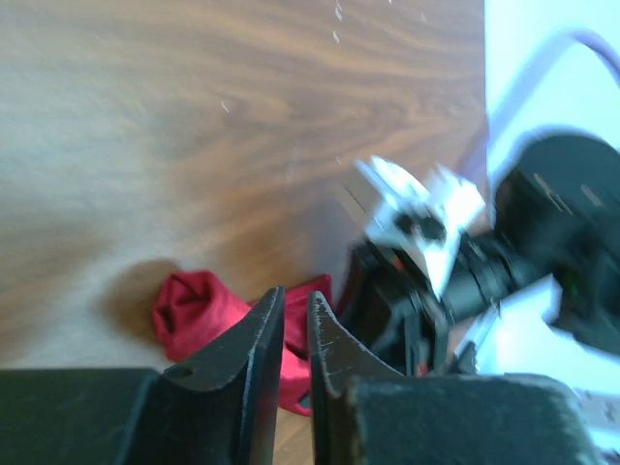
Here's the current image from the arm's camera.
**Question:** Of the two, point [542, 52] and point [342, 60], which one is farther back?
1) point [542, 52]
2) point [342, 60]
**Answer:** 1

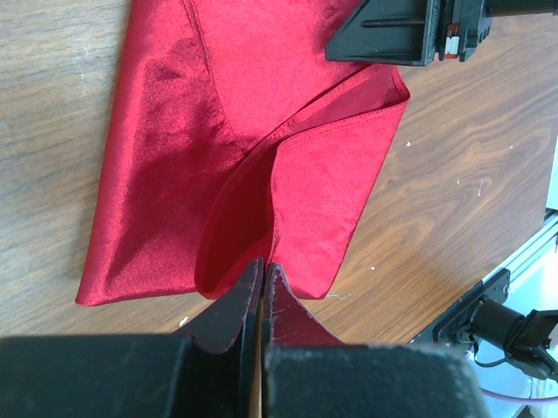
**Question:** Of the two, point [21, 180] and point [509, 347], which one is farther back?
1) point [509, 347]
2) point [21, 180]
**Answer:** 1

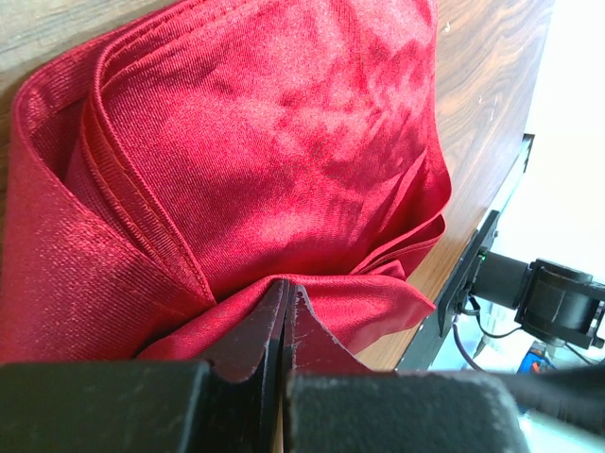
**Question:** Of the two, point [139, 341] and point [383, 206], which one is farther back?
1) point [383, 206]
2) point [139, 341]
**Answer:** 1

